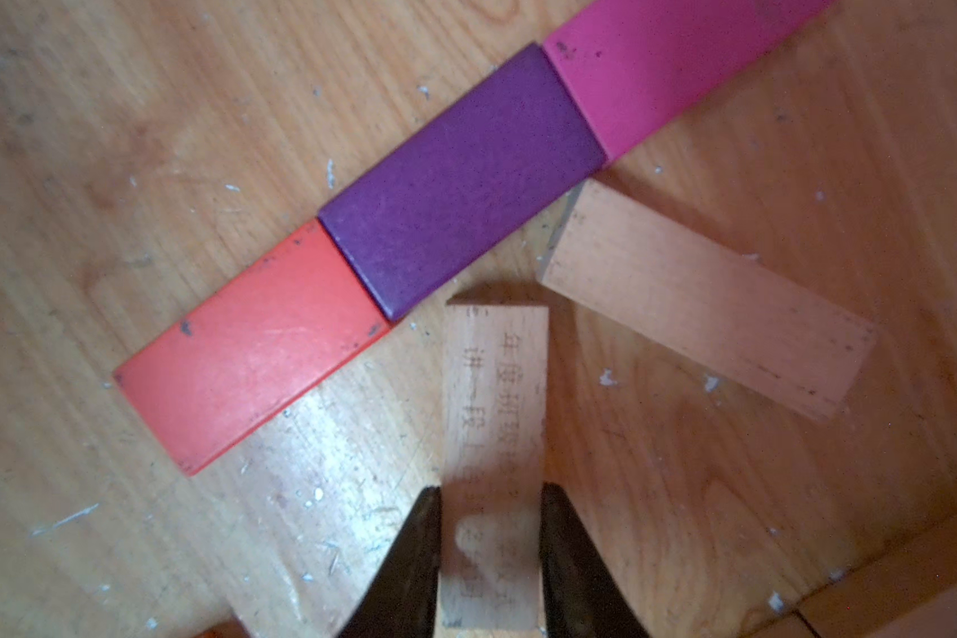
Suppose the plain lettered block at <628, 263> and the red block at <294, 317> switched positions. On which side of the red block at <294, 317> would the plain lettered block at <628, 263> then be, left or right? Left.
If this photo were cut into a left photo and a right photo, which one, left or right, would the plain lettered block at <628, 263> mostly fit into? Right.
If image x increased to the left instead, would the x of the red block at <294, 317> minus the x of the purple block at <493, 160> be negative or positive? Positive.
